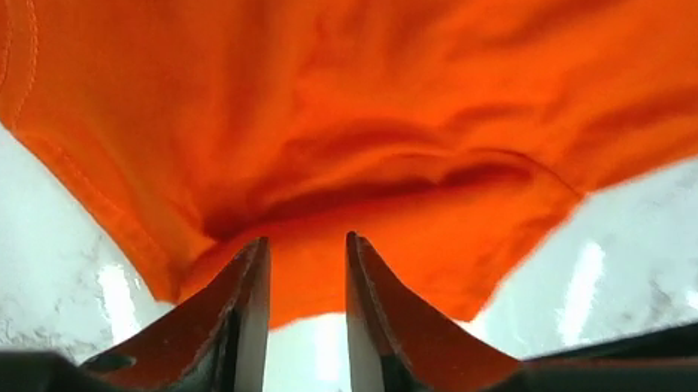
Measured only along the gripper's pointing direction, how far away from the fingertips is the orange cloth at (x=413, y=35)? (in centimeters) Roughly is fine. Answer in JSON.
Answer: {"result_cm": 9}
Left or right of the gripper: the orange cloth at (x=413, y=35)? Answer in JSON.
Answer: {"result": "right"}
